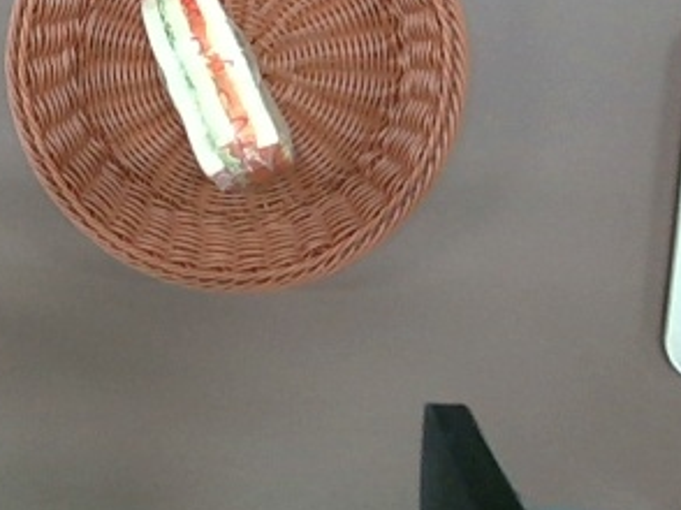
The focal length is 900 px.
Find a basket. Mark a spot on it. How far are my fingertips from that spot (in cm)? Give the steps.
Where the fingertips would meet: pixel (164, 415), depth ≈ 16.3 cm
Basket: pixel (411, 35), depth ≈ 59.6 cm
Forward = object depth - fingertip depth = 59.6 - 16.3 = 43.3 cm
Right of the fingertips ≈ 13.1 cm
Down from the fingertips ≈ -11.3 cm
Distance = sqrt(forward^2 + right^2 + down^2) = sqrt(43.3^2 + 13.1^2 + (-11.3)^2) = 46.6 cm
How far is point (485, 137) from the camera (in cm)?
63.1
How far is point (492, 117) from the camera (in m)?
0.628
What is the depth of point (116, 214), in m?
0.612
